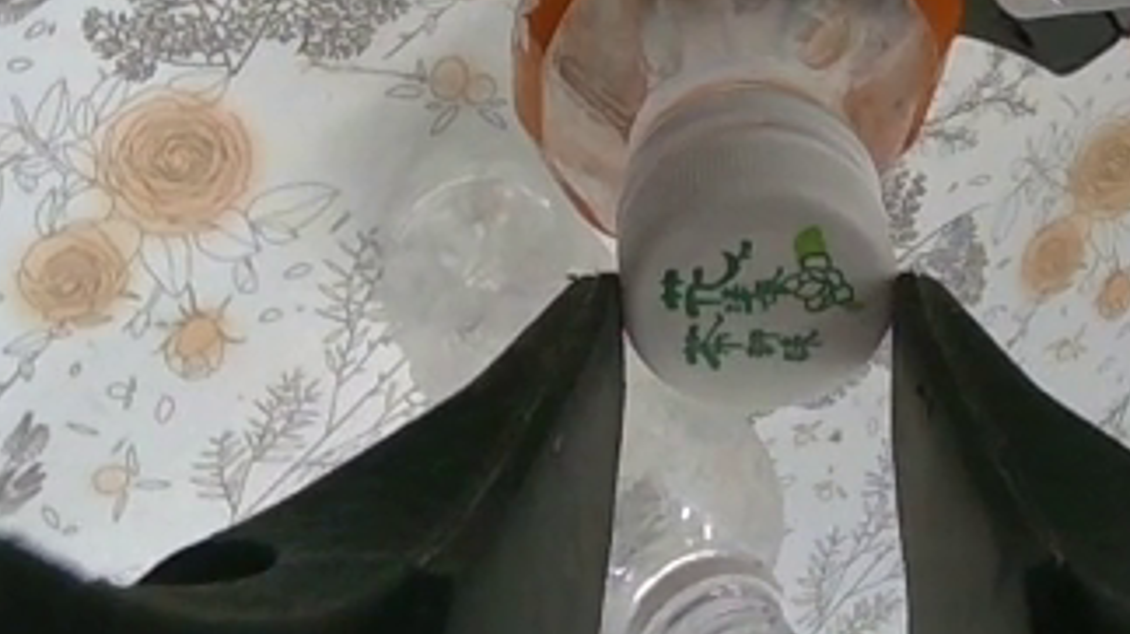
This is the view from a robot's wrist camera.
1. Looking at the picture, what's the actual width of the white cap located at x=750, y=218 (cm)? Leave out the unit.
2.8
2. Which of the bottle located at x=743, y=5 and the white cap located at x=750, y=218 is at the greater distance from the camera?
bottle
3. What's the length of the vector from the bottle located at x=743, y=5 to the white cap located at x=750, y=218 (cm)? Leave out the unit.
3.8
